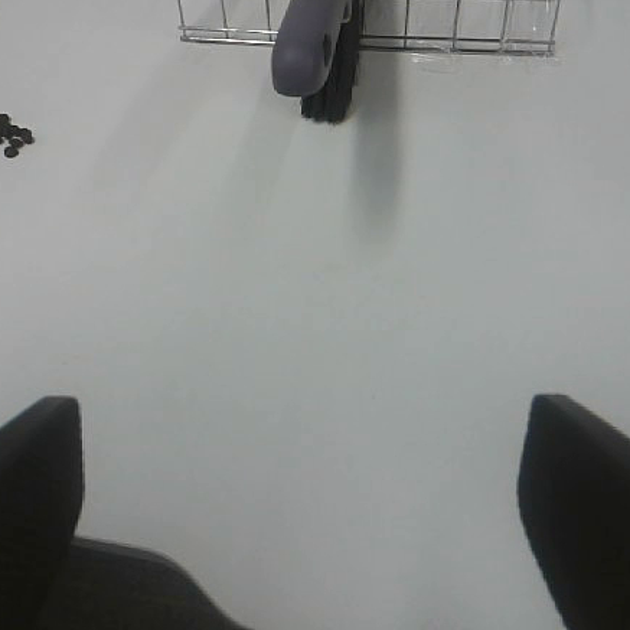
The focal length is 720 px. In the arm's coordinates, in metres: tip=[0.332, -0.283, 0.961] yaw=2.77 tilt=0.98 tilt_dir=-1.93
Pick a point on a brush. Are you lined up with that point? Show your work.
Brush: pixel (322, 9)
Going straight down, the gripper lands: below the image
Offset right in the image ~ 0.013 m
Offset up in the image ~ 0.272 m
Image right, in the arm's axes = (cos(yaw), sin(yaw)) = (cos(2.77), sin(2.77)) = (-0.932, 0.363)
Image up, in the arm's axes = (-sin(yaw), cos(yaw)) = (-0.363, -0.932)
Move = offset right * image right + offset up * image up = 0.013 * (-0.932, 0.363) + 0.272 * (-0.363, -0.932) = (-0.111, -0.249) m
New position = tip + move = (0.332, -0.283) + (-0.111, -0.249) = (0.221, -0.532) m
Length of the move = sqrt((-0.111)**2 + (-0.249)**2) = 0.273 m
Lined up (within 0.02 m)? 0.273 >= 0.02, so no
